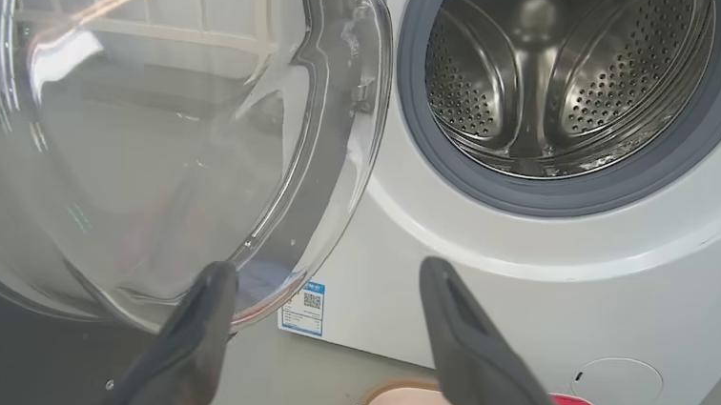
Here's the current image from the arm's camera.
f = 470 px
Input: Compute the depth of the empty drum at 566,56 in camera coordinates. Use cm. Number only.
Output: 70.2
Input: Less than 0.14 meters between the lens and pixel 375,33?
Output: No
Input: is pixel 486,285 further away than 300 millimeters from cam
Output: Yes
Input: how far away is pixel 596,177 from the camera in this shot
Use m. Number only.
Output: 0.507
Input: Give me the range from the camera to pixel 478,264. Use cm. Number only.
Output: 55.5
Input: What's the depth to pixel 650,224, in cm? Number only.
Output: 49.7
